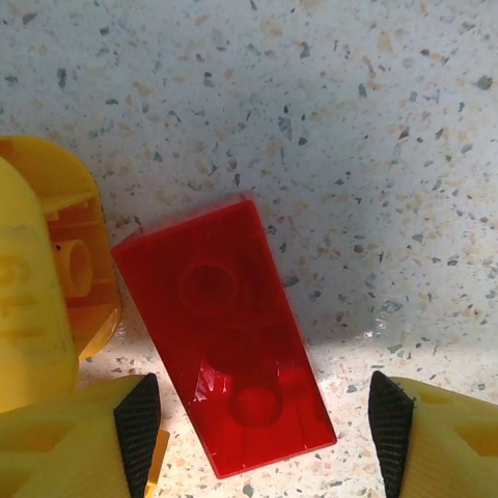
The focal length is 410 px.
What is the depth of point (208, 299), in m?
0.088
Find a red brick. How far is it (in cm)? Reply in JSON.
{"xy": [223, 332], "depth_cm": 9.0}
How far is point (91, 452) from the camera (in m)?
0.060
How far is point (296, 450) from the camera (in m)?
0.099
